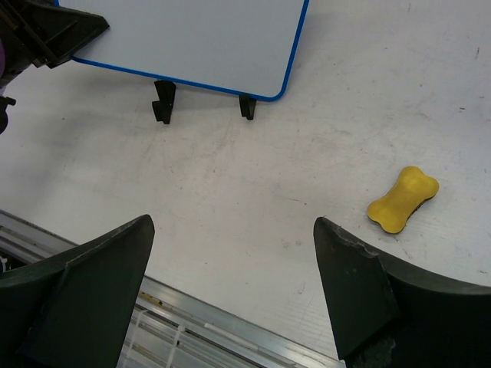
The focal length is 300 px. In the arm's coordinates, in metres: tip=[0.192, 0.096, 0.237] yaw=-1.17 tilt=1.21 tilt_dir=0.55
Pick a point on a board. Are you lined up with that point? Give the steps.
Board: pixel (227, 46)
Spot straight below the gripper: (314, 256)
Gap right in the picture: about -0.082 m
Gap up in the picture: about 0.263 m
Picture right, in the arm's axes = (cos(yaw), sin(yaw)) = (cos(-1.17), sin(-1.17)) = (0.390, -0.921)
Picture up, in the arm's axes = (-sin(yaw), cos(yaw)) = (0.921, 0.390)
Move = gap right * picture right + gap up * picture up = -0.082 * (0.390, -0.921) + 0.263 * (0.921, 0.390) = (0.210, 0.178) m
New position = tip + move = (0.192, 0.096) + (0.210, 0.178) = (0.402, 0.274) m
Length of the move = sqrt(0.210^2 + 0.178^2) = 0.275 m
Lined up (within 0.02 m)? 0.275 >= 0.02, so no
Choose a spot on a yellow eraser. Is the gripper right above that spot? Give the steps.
Yellow eraser: pixel (413, 188)
Spot straight below the gripper: (314, 256)
Gap right in the picture: about 0.111 m
Gap up in the picture: about 0.064 m
Picture right, in the arm's axes = (cos(yaw), sin(yaw)) = (cos(-1.17), sin(-1.17)) = (0.390, -0.921)
Picture up, in the arm's axes = (-sin(yaw), cos(yaw)) = (0.921, 0.390)
Move = gap right * picture right + gap up * picture up = 0.111 * (0.390, -0.921) + 0.064 * (0.921, 0.390) = (0.102, -0.077) m
New position = tip + move = (0.192, 0.096) + (0.102, -0.077) = (0.294, 0.019) m
Length of the move = sqrt(0.102^2 + (-0.077)^2) = 0.128 m
Lined up (within 0.02 m)? 0.128 >= 0.02, so no
